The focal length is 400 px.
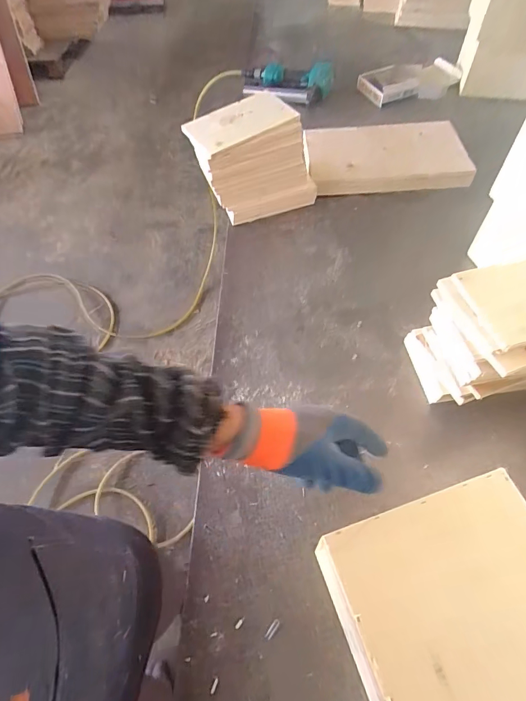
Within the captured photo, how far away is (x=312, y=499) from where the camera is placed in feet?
1.723

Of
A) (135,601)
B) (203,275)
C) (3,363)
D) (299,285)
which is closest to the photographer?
(3,363)

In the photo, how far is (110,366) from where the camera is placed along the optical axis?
33.7 cm

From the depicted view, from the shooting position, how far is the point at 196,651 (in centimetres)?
45.0

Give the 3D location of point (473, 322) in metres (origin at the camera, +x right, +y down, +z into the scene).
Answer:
(0.259, -0.035, 0.493)

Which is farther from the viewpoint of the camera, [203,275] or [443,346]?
[203,275]

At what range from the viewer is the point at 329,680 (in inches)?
16.80

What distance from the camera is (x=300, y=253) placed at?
0.783 metres

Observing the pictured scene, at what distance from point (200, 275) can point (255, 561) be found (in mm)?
1470

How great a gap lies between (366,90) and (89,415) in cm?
119.4

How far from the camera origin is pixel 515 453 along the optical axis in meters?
0.552

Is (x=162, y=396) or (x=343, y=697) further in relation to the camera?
(x=343, y=697)

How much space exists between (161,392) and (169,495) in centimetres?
113.2

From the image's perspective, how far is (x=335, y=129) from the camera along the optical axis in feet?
3.252

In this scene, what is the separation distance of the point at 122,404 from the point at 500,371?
0.403 m

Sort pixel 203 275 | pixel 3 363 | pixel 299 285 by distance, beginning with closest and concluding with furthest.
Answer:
pixel 3 363, pixel 299 285, pixel 203 275

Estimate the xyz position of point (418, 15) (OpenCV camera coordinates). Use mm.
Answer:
(596, -1282, 1531)

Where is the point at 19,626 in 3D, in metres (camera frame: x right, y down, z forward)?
(-0.207, 0.236, 0.342)

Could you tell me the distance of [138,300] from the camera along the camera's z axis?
1.684 metres

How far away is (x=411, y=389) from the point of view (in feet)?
2.025

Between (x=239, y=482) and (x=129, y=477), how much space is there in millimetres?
905

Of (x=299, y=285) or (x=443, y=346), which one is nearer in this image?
(x=443, y=346)

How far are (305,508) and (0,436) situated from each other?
361 mm
